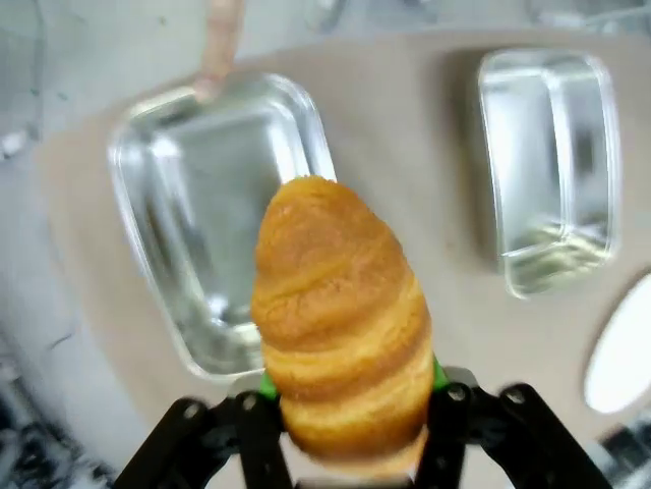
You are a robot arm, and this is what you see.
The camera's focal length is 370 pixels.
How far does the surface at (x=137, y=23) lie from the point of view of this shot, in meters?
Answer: Somewhere near 0.941 m.
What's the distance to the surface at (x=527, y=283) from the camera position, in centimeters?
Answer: Approximately 26.9 cm.
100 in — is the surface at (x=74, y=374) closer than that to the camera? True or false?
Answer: true
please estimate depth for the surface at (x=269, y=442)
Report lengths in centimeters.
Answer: The depth is 8.8 cm.
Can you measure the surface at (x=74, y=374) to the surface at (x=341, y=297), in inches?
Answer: Estimated: 64.3 in.
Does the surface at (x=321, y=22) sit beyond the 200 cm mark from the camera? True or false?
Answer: false
